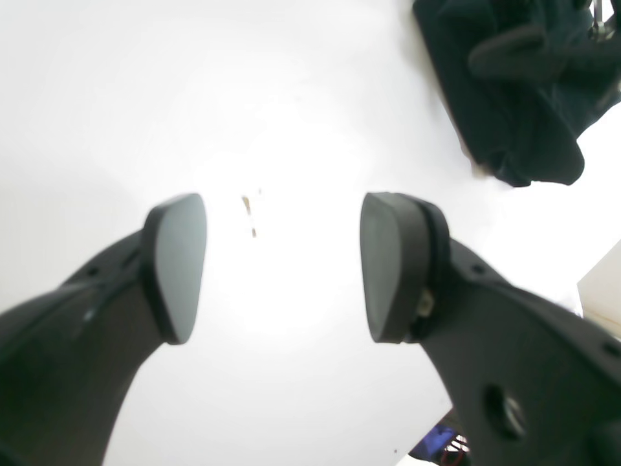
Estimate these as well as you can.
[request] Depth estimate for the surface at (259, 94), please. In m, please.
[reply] 0.228
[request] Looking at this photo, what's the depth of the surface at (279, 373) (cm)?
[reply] 21.6
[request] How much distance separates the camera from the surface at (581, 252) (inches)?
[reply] 17.6
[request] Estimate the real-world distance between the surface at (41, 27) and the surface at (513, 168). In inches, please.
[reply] 15.0
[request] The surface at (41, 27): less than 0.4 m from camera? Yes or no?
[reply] yes
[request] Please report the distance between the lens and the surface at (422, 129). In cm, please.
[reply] 31.1
